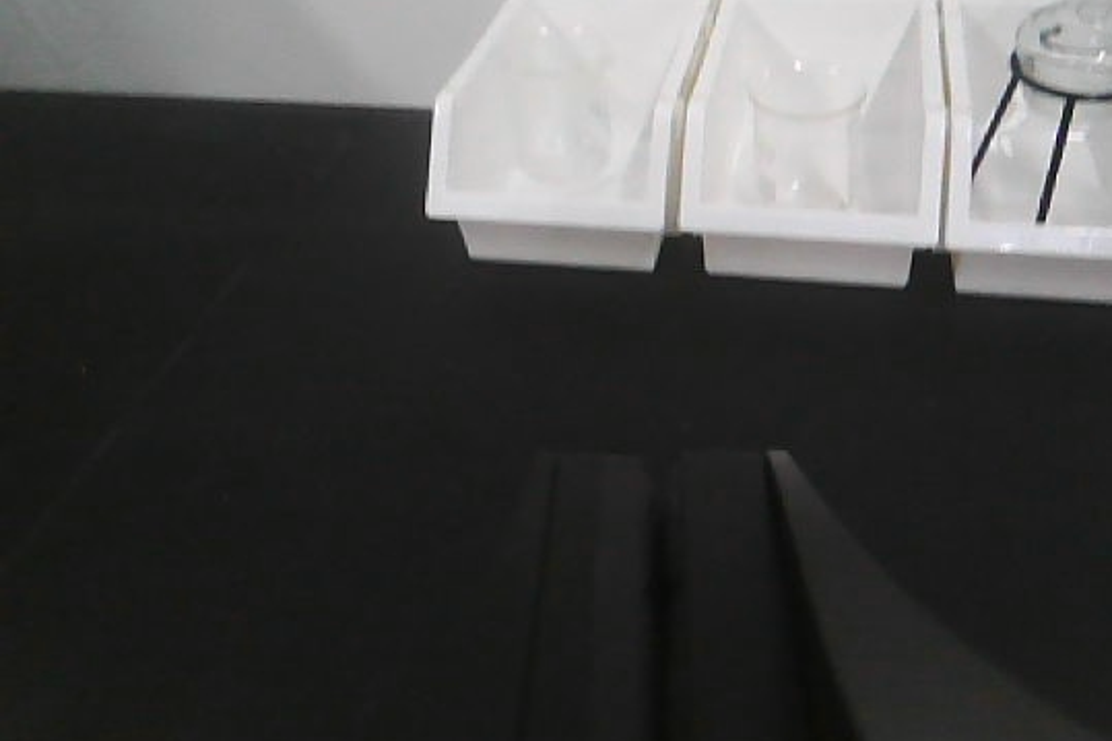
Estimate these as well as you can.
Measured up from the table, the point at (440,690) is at 34 centimetres.
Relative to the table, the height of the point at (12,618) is 0 centimetres.
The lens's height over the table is 42 centimetres.
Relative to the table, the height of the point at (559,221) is 6 centimetres.
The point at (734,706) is 34 centimetres above the table.
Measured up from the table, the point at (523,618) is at 34 centimetres.
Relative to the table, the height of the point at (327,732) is 0 centimetres.
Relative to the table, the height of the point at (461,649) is 34 centimetres.
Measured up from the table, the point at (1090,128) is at 10 centimetres.
